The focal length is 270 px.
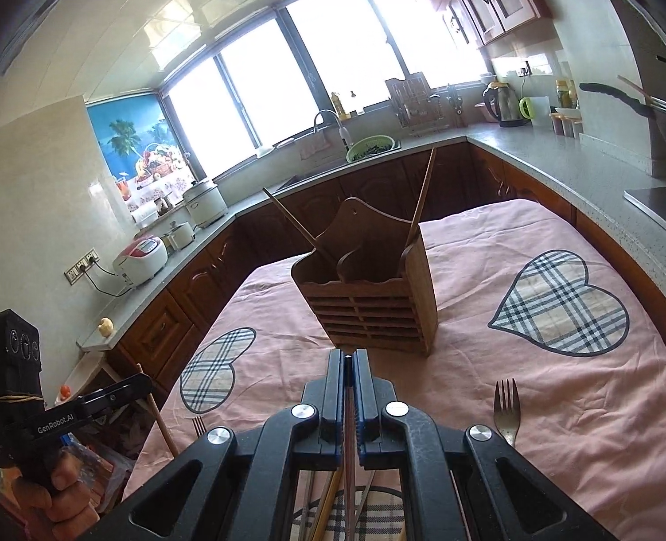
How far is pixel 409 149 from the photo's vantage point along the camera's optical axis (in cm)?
124.4

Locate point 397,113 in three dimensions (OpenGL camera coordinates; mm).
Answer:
(393, 995, -1477)

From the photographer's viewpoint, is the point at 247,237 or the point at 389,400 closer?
the point at 389,400

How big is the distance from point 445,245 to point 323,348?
0.294 meters

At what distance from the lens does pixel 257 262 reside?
69.82 inches

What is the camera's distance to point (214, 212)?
175.2 centimetres

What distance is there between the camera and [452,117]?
140.0 cm

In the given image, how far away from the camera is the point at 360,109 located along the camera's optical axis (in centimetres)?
169.9

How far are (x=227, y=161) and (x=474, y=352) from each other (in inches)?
99.02

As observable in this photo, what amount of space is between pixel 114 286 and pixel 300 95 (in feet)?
6.151

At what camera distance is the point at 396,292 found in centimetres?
27.1

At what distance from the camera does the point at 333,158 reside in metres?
1.856

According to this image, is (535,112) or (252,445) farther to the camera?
(535,112)

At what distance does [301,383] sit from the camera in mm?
349

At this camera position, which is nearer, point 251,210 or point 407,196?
point 407,196

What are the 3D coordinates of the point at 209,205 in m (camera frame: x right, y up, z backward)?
(-0.856, 0.456, -1.726)

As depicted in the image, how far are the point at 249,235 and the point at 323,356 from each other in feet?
4.858
